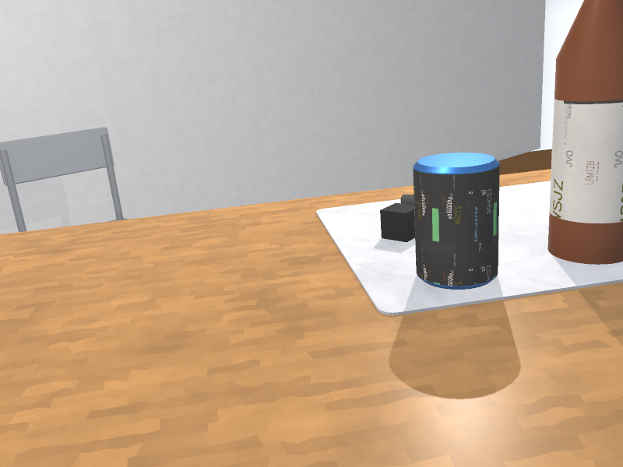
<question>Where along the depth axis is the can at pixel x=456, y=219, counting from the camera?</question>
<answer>~485 millimetres</answer>
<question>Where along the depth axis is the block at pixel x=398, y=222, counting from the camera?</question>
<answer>~639 millimetres</answer>
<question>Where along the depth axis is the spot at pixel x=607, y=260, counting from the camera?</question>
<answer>~533 millimetres</answer>
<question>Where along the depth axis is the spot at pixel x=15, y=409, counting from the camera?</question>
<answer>~389 millimetres</answer>
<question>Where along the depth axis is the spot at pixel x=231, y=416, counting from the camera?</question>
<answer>~361 millimetres</answer>
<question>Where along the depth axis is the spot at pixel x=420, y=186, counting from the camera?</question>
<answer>~497 millimetres</answer>
